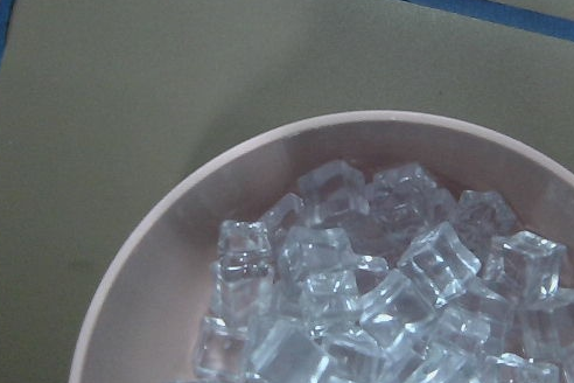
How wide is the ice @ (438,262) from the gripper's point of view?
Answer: Around 0.03 m, I'd say.
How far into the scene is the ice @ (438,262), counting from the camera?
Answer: About 0.21 m.
